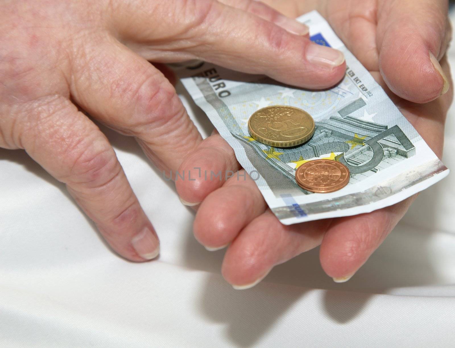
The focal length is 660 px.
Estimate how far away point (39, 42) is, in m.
0.23
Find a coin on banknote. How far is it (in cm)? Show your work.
Pixel: (281, 126)
Endpoints: (248, 125), (314, 127)
Span in the image = sqrt((314 - 248)**2 + (127 - 125)**2) = 66 px
Physical span ~ 2.5 cm
Distance from the camera = focal length * physical span / span in the image = 660 * 2.5 / 66 = 25.0 cm
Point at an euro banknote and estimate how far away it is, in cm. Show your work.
Pixel: (334, 136)
Endpoints: (177, 75), (434, 181)
Span in the image = sqrt((434 - 177)**2 + (181 - 75)**2) = 278 px
Physical span ~ 10.1 cm
Distance from the camera = focal length * physical span / span in the image = 660 * 10.1 / 278 = 24.0 cm
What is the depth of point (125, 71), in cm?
23.8
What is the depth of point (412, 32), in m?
0.23
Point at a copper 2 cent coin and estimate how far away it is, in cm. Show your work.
Pixel: (322, 176)
Endpoints: (295, 176), (349, 176)
Span in the image = 349 - 295 = 54 px
Physical span ~ 1.8 cm
Distance from the camera = focal length * physical span / span in the image = 660 * 1.8 / 54 = 22.0 cm
